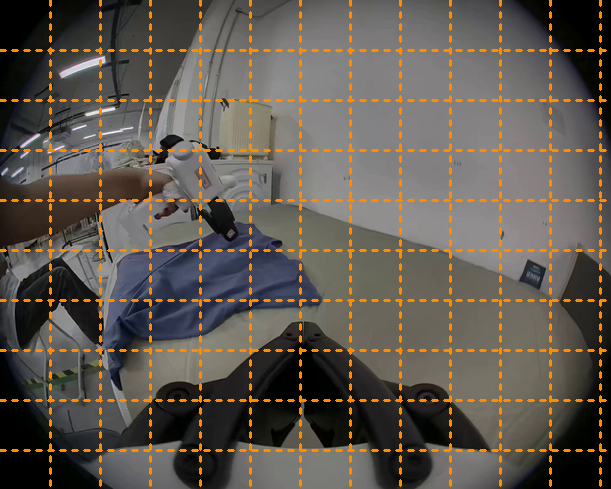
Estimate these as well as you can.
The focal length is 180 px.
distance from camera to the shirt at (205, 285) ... 397 millimetres
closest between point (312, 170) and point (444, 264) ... point (444, 264)
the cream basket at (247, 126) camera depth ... 1149 millimetres
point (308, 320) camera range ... 328 millimetres
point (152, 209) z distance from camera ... 218 millimetres
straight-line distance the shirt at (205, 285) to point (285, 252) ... 276 millimetres
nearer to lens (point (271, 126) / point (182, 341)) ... point (182, 341)
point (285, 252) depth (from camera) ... 590 millimetres
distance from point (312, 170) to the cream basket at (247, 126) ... 621 millimetres
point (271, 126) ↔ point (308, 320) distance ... 1644 millimetres
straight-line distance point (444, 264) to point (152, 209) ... 923 millimetres
